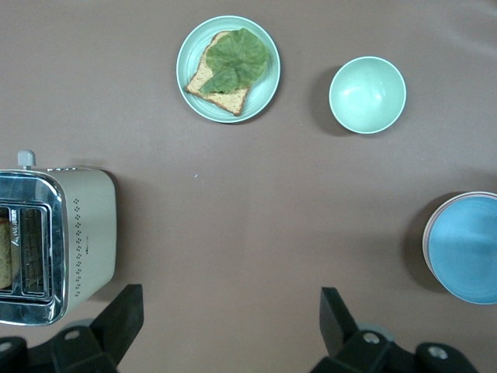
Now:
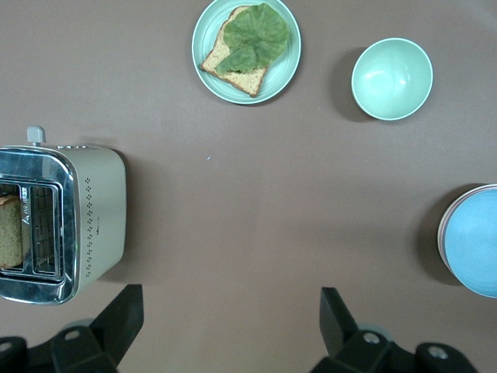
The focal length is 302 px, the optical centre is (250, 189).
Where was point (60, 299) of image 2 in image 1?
[49, 320]
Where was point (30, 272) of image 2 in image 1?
[19, 293]
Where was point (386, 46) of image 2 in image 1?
[360, 64]
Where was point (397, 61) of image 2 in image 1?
[372, 78]
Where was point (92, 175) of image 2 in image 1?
[80, 195]
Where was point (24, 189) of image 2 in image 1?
[13, 211]
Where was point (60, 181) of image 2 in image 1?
[48, 202]
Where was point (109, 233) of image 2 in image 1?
[99, 252]
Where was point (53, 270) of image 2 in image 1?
[42, 291]
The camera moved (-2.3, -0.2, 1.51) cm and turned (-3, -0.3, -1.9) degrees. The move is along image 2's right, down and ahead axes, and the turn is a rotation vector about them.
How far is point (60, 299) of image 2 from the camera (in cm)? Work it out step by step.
In image 1: (49, 320)
Lens distortion: small
Corrected for the turn = (49, 320) rotated by (3, 0.3, 1.9) degrees = (51, 295)
Disparity in x = 51 − 60 = -9 px, too small to triangulate
Estimated depth ≈ 47.3 cm
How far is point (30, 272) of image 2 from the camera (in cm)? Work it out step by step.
In image 1: (19, 293)
Lens distortion: small
Corrected for the turn = (19, 293) rotated by (3, 0.3, 1.9) degrees = (22, 268)
Disparity in x = 22 − 30 = -8 px, too small to triangulate
Estimated depth ≈ 46.8 cm
